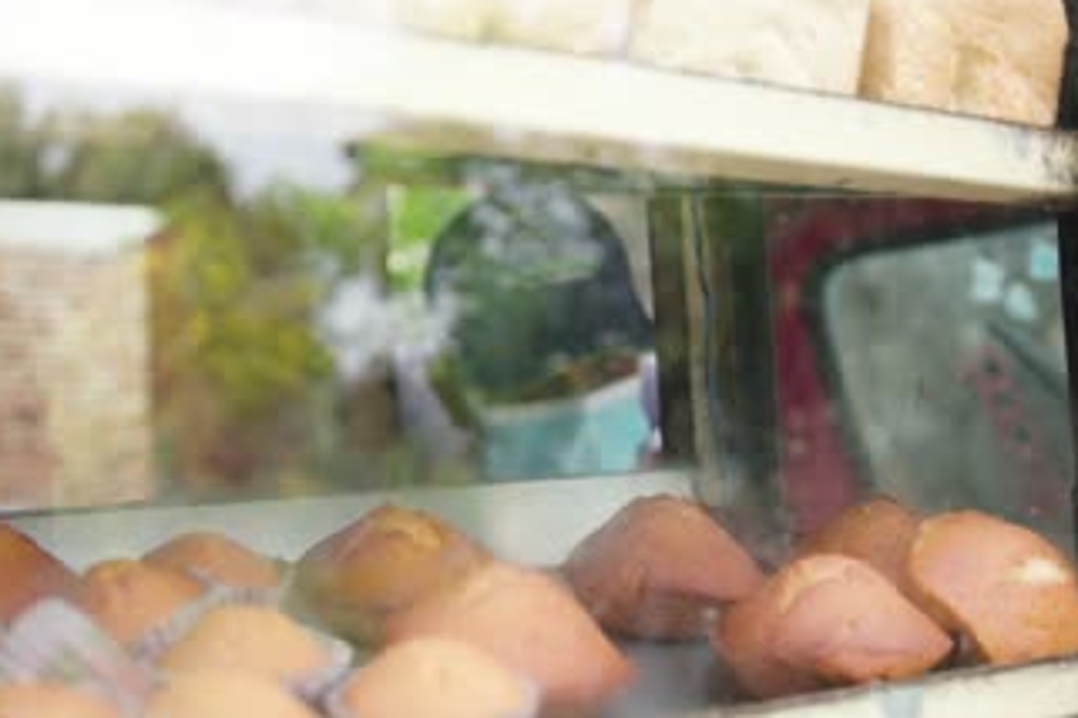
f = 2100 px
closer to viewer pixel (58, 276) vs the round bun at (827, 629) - pixel (58, 276)
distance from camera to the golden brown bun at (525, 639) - 824 mm
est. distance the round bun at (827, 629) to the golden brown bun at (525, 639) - 132 mm
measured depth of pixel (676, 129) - 810 mm
